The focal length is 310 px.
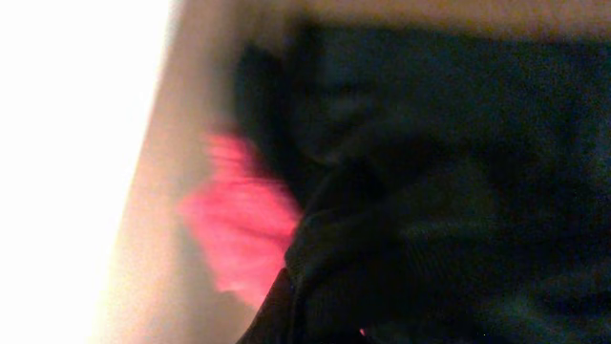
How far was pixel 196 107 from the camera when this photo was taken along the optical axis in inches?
12.48

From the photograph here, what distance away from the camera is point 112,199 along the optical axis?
0.459 metres

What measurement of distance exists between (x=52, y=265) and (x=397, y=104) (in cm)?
54.7

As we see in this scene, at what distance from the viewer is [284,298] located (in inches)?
2.82

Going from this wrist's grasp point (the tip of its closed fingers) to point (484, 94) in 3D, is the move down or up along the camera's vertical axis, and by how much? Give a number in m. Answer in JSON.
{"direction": "up", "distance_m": 0.076}

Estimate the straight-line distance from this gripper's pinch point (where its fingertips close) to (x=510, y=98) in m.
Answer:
0.143

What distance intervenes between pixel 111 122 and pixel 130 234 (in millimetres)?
159

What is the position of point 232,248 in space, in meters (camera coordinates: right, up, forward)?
(-0.056, -0.062, 0.248)

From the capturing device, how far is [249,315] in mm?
298

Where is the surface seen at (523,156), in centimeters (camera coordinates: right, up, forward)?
(11.1, 0.7, 15.5)

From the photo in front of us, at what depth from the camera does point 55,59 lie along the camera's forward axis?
302 millimetres

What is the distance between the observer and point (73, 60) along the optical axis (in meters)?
0.313

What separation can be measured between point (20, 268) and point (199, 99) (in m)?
0.375

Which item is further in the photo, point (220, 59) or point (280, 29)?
point (220, 59)

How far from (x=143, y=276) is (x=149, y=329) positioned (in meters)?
0.076

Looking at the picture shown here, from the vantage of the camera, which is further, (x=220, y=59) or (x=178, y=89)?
(x=178, y=89)

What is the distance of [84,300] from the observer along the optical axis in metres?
0.565

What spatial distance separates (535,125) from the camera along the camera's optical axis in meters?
0.152

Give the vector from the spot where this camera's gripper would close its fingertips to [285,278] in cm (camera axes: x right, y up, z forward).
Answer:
(-0.4, 0.6, -1.2)

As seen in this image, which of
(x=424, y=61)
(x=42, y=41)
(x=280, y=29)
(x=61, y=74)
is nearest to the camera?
(x=424, y=61)

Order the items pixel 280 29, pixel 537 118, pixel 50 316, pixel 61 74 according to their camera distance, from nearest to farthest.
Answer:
pixel 537 118 → pixel 280 29 → pixel 61 74 → pixel 50 316

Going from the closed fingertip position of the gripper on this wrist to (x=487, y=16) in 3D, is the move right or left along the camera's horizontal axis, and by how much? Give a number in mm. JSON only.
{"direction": "right", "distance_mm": 99}

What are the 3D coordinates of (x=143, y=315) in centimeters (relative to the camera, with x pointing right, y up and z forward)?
(-22.5, -20.5, 43.5)

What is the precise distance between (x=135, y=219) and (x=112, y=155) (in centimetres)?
9.2

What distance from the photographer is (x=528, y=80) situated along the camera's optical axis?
155 mm

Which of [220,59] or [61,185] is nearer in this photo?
[220,59]

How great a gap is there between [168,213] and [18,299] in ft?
1.038
